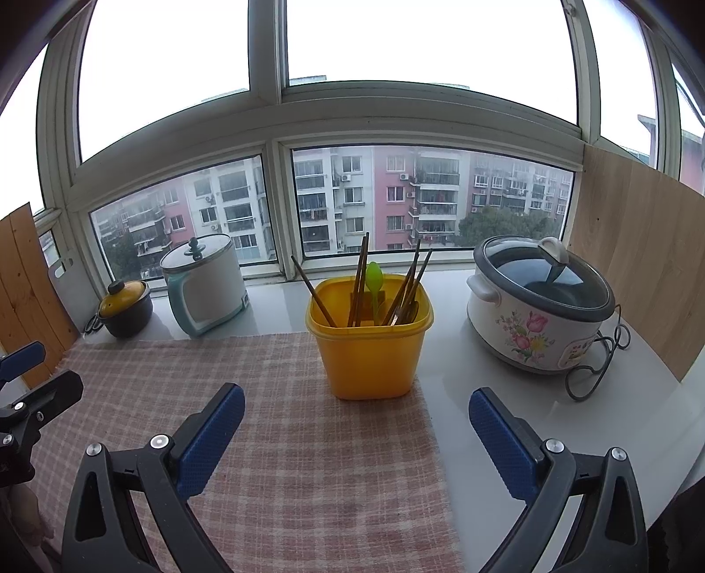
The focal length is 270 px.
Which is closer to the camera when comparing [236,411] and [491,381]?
[236,411]

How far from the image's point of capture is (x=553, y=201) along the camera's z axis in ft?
2.07

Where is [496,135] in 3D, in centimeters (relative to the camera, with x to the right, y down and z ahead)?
(32.5, -39.4, 47.0)

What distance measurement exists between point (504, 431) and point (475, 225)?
0.72 metres

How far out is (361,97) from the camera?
1.382ft

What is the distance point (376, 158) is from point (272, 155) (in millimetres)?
234

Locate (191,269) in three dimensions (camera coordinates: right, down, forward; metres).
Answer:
(-0.299, -0.069, 0.430)

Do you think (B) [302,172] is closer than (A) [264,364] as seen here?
No

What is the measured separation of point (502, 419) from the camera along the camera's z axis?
0.267 ft

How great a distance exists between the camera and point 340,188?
600mm

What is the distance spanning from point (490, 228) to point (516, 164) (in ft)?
0.68

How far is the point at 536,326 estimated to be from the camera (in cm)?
31.6

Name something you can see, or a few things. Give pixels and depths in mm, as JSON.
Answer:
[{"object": "pink checked cloth", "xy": [287, 423], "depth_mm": 338}, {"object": "yellow utensil holder", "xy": [369, 344], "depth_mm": 289}, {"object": "green spoon", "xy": [374, 280], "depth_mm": 363}]

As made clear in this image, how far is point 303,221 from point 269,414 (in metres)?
0.46

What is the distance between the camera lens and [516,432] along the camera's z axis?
2.86 inches

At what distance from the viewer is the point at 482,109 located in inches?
17.10

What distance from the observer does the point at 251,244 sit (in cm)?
66.2

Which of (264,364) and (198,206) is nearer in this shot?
(264,364)
